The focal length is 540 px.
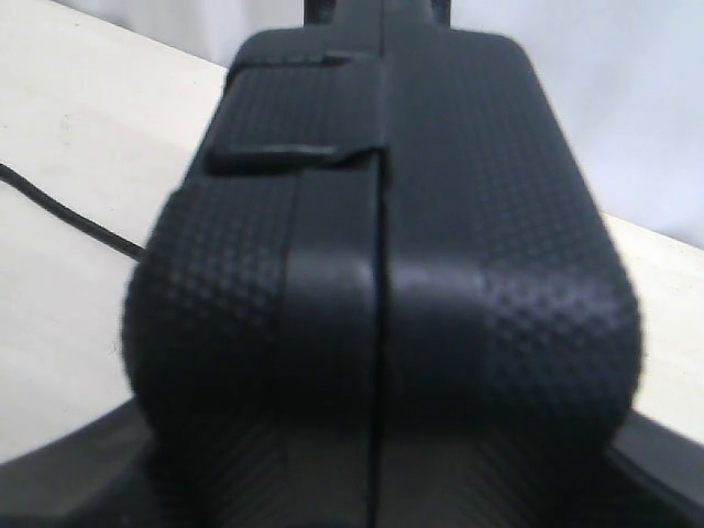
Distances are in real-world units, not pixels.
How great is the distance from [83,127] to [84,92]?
0.045 metres

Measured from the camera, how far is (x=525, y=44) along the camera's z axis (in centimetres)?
44.2

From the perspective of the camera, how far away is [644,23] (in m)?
0.406

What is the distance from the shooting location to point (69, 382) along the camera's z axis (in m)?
0.261

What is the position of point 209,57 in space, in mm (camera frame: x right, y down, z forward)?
(-136, -177, 524)

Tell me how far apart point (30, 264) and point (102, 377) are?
86 mm

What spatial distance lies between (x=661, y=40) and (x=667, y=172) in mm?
116

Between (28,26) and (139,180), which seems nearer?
(139,180)

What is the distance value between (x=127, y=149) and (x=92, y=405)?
0.200 meters

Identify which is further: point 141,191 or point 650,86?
point 650,86

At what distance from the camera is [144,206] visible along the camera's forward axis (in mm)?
355

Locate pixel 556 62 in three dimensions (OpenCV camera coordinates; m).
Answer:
(0.166, -0.146, 0.443)

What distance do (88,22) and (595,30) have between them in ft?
1.432

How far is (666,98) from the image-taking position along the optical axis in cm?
43.3

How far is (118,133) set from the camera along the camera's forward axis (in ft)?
1.309

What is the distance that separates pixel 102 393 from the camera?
26.0 centimetres

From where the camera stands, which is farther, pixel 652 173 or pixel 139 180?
pixel 652 173

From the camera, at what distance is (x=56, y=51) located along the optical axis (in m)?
0.454

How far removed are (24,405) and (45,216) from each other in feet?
0.421

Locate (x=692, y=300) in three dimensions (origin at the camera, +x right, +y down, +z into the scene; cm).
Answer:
(26.2, 4.5, 42.0)

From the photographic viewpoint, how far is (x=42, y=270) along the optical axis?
0.302 m
